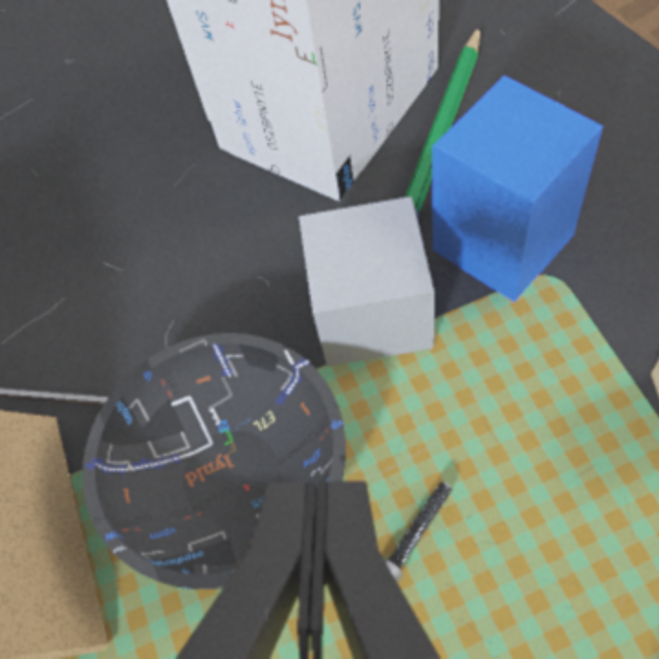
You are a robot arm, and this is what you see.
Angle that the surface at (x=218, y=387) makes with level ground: 41 deg
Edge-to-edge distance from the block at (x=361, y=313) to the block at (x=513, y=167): 1cm
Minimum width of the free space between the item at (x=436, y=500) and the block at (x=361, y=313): 5cm
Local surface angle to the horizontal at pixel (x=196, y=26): 90 deg
